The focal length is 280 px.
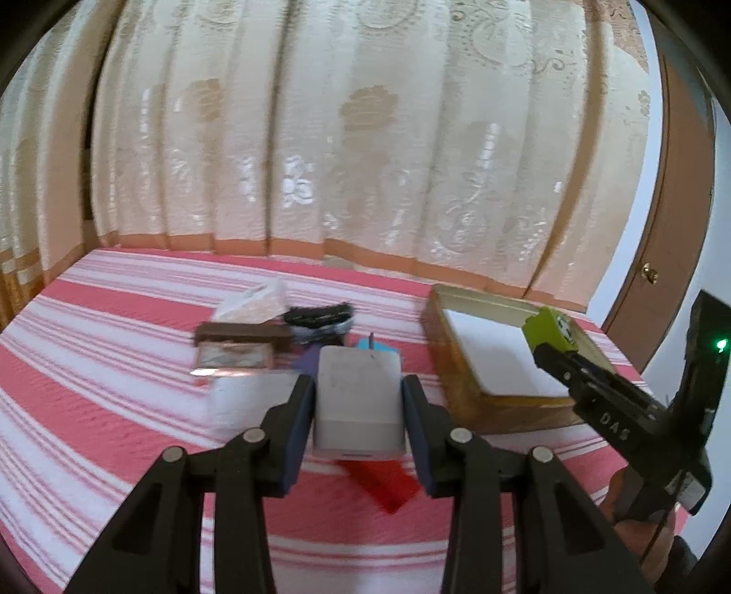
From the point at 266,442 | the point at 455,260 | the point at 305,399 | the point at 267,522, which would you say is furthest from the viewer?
the point at 455,260

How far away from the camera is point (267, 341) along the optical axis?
0.250m

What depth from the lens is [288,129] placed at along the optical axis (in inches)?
12.25

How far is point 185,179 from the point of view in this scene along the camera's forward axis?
34.7 cm

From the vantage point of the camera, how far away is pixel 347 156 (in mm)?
385

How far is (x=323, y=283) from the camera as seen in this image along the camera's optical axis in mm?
410

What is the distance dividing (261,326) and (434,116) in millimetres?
364

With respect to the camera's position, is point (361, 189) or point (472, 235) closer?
point (361, 189)

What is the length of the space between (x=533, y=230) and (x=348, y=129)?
380 millimetres

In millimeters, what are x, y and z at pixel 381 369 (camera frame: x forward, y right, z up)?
(115, 10, -24)

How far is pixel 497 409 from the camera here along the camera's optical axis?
20.6cm

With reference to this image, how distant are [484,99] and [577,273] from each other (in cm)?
44.3

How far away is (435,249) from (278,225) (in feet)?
0.879

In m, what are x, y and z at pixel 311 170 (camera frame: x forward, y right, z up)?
(0.356, -0.065, 0.202)

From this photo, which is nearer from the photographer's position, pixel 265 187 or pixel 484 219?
pixel 265 187

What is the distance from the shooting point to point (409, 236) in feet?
1.442

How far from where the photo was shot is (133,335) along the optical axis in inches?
9.21

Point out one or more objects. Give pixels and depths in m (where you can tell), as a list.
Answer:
- clear bag [256,299]
- red block [383,485]: 0.148 m
- black cable [320,318]
- green block [550,327]: 0.176 m
- tin [438,329]: 0.306 m
- white plug adapter [358,402]: 0.105 m
